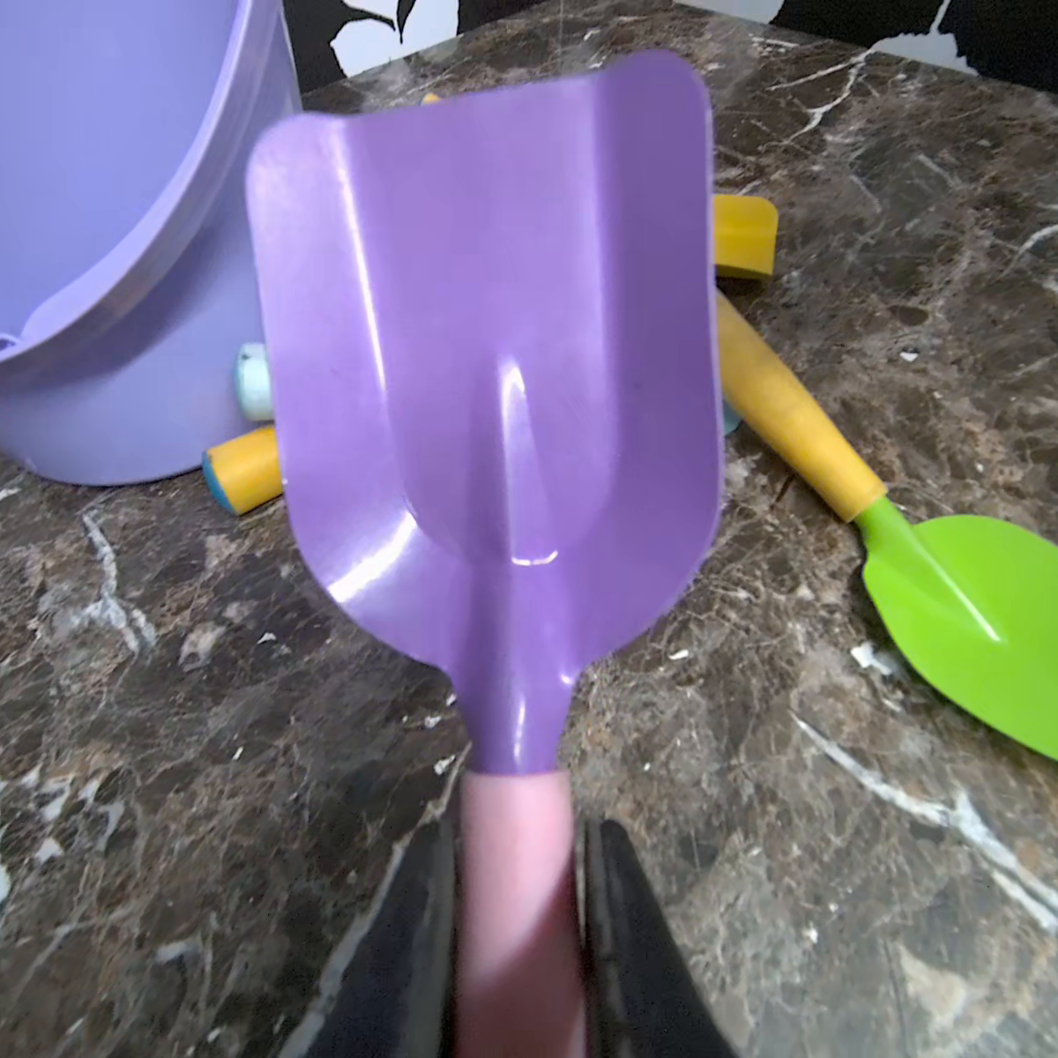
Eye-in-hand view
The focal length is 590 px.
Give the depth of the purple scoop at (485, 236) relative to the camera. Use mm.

96 millimeters

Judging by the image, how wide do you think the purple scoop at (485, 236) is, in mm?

68 millimeters

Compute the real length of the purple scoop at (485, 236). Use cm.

10 centimeters

